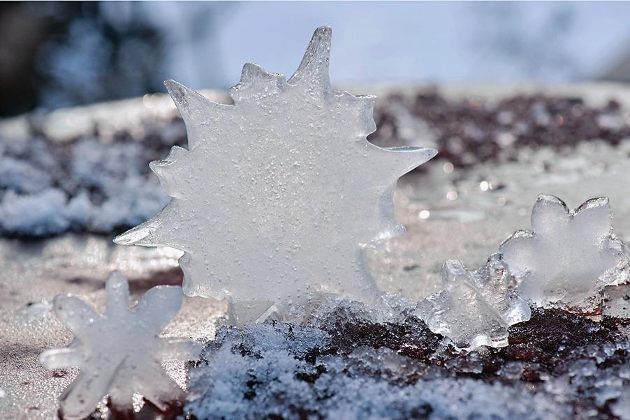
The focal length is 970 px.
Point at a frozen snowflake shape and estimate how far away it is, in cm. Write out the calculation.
Pixel: (277, 189)
Edges: (185, 292), (369, 97)
Apparent size = √((369 - 185)² + (292 - 97)²) = 268 px
Real size ≈ 7.5 cm
Depth = focal length × real size / apparent size = 970 × 7.5 / 268 = 27.1 cm
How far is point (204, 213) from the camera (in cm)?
27.0
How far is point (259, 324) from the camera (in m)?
0.27
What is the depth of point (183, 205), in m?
0.27
